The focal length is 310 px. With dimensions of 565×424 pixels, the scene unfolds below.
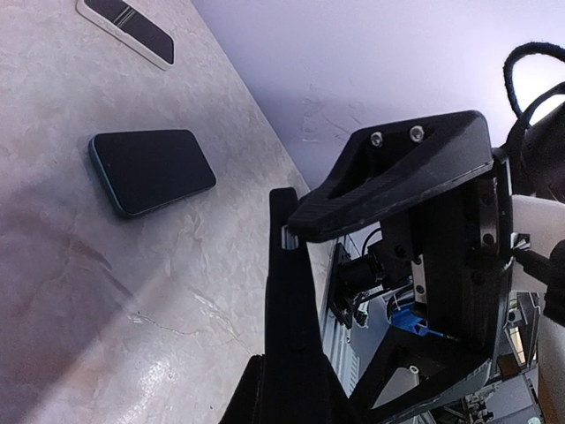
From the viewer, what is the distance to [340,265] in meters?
0.567

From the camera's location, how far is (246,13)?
23.32 inches

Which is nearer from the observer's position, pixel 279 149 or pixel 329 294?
pixel 329 294

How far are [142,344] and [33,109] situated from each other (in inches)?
7.22

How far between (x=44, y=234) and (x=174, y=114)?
0.219 metres

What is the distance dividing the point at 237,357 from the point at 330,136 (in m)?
0.531

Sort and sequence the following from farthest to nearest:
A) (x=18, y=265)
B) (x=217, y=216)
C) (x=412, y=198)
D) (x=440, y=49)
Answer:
1. (x=440, y=49)
2. (x=217, y=216)
3. (x=18, y=265)
4. (x=412, y=198)

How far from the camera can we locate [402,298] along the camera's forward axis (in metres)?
0.784

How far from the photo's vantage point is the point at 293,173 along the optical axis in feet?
1.992

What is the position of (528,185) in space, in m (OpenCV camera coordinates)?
(0.152, -0.017, 0.152)

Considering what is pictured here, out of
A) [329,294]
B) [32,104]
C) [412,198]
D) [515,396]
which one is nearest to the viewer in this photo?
[412,198]

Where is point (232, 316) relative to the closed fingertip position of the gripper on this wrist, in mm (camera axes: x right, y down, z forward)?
(-48, 44, 178)

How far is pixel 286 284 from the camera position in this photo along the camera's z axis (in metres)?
0.086

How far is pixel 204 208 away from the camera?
0.310 m

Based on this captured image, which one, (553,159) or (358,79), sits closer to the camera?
(553,159)

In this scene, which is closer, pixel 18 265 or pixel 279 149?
pixel 18 265

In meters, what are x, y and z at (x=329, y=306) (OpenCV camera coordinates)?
(0.073, 0.148, 0.476)

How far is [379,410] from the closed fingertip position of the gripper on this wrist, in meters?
0.057

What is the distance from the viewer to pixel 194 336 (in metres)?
0.223

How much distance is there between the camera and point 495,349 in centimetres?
12.2

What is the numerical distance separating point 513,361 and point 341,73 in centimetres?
385.5

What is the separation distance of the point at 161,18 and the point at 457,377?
53.5cm

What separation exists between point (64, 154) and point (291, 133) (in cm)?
55.0

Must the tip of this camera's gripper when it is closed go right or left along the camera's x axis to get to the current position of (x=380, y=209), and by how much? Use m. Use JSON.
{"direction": "right", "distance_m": 0.028}

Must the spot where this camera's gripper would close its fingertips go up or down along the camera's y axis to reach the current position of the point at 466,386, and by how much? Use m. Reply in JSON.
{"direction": "down", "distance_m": 0.034}

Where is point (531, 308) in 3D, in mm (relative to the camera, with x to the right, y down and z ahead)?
(612, 238, 575)

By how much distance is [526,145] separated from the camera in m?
0.148
